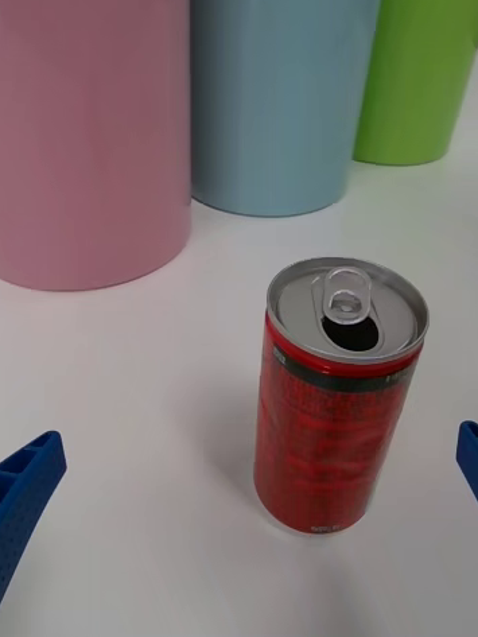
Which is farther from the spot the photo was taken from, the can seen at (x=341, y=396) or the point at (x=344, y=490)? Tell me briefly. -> The point at (x=344, y=490) is more distant.
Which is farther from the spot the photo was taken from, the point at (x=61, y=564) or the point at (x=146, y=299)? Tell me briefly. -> The point at (x=146, y=299) is more distant.
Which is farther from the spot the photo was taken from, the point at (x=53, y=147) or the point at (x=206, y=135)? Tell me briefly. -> The point at (x=206, y=135) is more distant.
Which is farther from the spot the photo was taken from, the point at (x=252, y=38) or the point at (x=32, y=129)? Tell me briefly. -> The point at (x=252, y=38) is more distant.
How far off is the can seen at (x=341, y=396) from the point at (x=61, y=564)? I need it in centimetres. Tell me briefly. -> They're about 13.1 centimeters apart.
